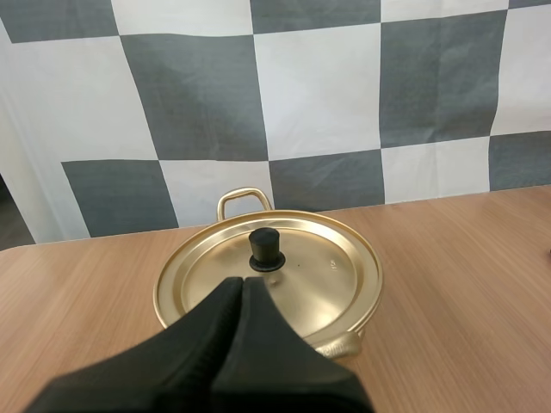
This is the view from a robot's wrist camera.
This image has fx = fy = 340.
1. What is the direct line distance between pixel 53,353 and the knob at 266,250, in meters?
0.237
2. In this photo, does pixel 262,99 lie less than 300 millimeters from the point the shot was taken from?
Nope
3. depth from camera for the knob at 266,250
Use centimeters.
24.7
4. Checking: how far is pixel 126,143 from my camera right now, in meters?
0.458
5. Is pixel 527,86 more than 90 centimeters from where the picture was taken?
Nope
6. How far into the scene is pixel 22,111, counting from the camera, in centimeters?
45.4
